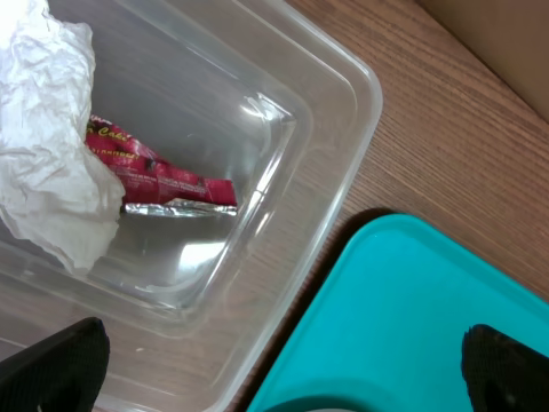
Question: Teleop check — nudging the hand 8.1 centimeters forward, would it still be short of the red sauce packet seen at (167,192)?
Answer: yes

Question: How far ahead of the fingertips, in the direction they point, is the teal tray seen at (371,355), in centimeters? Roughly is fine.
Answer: Around 15 centimeters forward.

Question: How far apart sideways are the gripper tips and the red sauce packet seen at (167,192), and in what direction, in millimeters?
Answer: Something like 70 millimeters to the left.

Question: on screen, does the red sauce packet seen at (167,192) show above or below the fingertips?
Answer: The red sauce packet seen at (167,192) appears above the fingertips in the image.

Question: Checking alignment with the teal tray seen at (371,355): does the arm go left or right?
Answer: Right, judging by the image.

